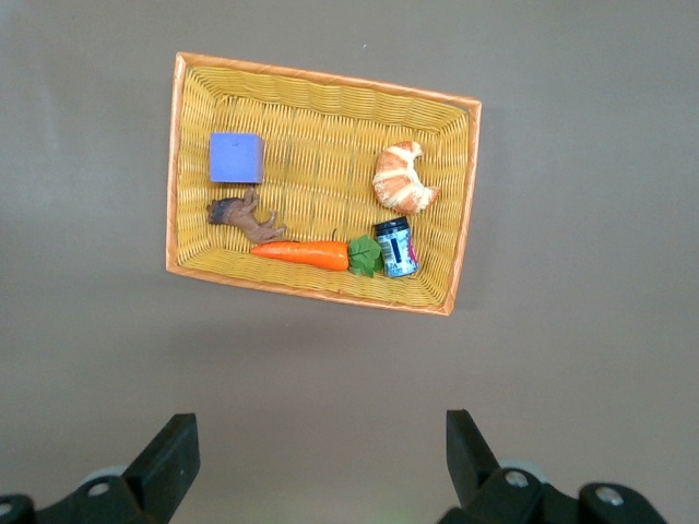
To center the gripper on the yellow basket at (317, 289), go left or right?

Left.

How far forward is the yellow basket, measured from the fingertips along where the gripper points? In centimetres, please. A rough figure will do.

41cm.

